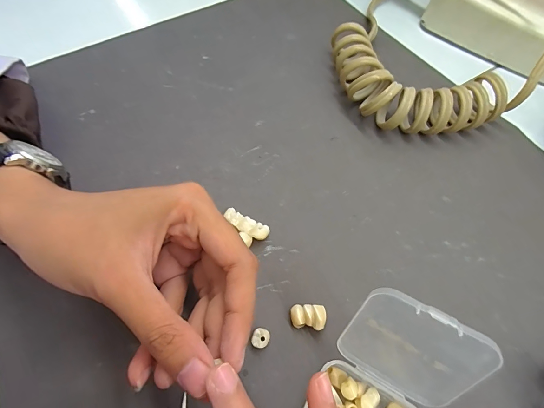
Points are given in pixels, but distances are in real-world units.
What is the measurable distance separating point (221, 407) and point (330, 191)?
0.153m

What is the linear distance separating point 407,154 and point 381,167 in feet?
0.088

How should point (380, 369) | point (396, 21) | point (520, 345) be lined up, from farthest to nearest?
point (396, 21) > point (520, 345) > point (380, 369)

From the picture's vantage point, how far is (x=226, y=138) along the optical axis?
9.90 inches

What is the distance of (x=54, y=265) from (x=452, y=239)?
0.757ft

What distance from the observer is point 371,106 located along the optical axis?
9.24 inches

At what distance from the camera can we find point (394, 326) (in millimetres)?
141

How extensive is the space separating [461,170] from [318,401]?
201mm

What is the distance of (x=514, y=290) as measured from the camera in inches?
7.66

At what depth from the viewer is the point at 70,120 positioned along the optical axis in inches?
10.07

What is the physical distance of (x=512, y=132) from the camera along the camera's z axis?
0.250 m

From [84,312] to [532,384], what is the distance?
25.9cm

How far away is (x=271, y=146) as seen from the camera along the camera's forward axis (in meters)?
0.249

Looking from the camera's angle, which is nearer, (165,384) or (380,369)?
(165,384)

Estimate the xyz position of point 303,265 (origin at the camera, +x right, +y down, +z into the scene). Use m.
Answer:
(0.020, 0.039, 0.198)

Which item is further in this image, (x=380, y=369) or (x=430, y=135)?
(x=430, y=135)

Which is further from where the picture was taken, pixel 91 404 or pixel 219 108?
pixel 219 108

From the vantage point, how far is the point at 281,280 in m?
0.194

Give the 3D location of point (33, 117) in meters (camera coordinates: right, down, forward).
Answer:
(-0.163, -0.059, 0.218)

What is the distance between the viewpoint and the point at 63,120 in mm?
255

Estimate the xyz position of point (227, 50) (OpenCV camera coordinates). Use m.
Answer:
(-0.042, -0.146, 0.296)

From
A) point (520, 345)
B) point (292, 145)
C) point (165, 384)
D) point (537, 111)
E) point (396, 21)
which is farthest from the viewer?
point (396, 21)

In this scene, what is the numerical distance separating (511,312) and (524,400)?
0.155 ft
